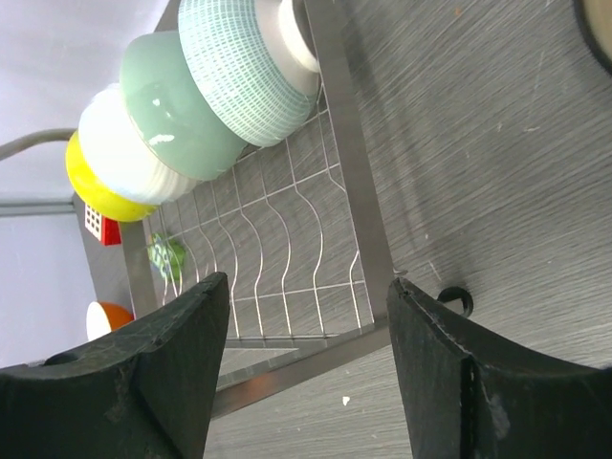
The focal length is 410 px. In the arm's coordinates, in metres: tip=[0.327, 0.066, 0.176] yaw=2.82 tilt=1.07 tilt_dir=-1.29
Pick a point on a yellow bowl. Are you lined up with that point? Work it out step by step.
Yellow bowl: pixel (113, 206)
Spot straight below the gripper: (493, 251)
Gap right in the image ≈ -0.315 m
Gap up in the image ≈ 0.028 m
Image right, in the arm's axes = (cos(yaw), sin(yaw)) = (cos(2.82), sin(2.82)) = (-0.949, 0.316)
Image up, in the arm's axes = (-sin(yaw), cos(yaw)) = (-0.316, -0.949)
Move = gap right · image right + gap up · image up = -0.315 · (-0.949, 0.316) + 0.028 · (-0.316, -0.949) = (0.290, -0.126) m
Target = tip + move = (0.327, 0.066) + (0.290, -0.126) = (0.617, -0.060) m
Distance to move = √(0.290² + (-0.126)²) = 0.316 m
Lined up (within 0.02 m)? 0.316 ≥ 0.02, so no
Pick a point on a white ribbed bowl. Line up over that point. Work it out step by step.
White ribbed bowl: pixel (121, 160)
Spot straight below the gripper: (493, 251)
Gap right in the image ≈ -0.249 m
Gap up in the image ≈ 0.065 m
Image right, in the arm's axes = (cos(yaw), sin(yaw)) = (cos(2.82), sin(2.82)) = (-0.949, 0.316)
Image up, in the arm's axes = (-sin(yaw), cos(yaw)) = (-0.316, -0.949)
Move = gap right · image right + gap up · image up = -0.249 · (-0.949, 0.316) + 0.065 · (-0.316, -0.949) = (0.216, -0.140) m
Target = tip + move = (0.327, 0.066) + (0.216, -0.140) = (0.543, -0.074) m
Distance to move = √(0.216² + (-0.140)²) = 0.257 m
Lined up already (within 0.02 m)? 0.257 ≥ 0.02, so no
